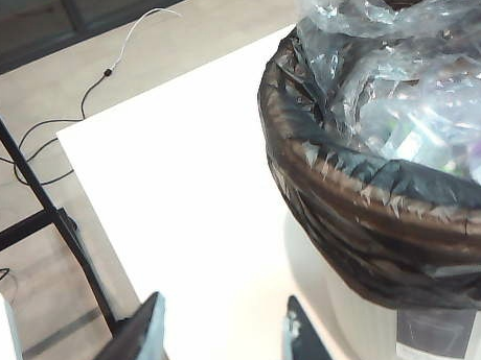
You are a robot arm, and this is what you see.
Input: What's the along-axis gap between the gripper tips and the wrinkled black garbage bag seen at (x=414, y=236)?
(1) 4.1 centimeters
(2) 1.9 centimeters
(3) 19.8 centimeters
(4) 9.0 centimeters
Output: (4)
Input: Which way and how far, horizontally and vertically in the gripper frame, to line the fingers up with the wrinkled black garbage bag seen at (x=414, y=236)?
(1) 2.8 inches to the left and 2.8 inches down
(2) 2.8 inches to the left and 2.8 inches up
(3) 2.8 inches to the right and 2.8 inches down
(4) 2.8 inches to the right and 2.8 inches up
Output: (3)
